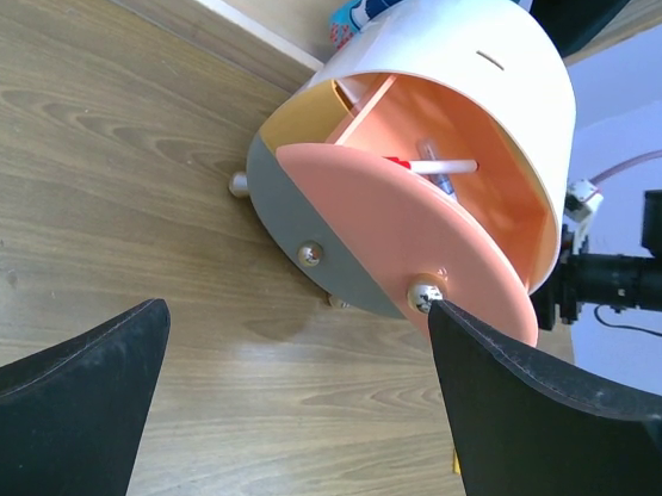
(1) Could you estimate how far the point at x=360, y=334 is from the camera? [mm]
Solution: Depth: 517 millimetres.
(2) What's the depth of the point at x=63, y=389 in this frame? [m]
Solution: About 0.088 metres from the camera.
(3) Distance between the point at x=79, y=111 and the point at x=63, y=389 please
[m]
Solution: They're about 0.331 metres apart.
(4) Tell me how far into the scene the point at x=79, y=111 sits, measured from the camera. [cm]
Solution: It's 35.4 centimetres away.
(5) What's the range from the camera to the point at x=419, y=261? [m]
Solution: Estimated at 0.258 metres.
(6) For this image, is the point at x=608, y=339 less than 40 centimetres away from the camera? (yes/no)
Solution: No
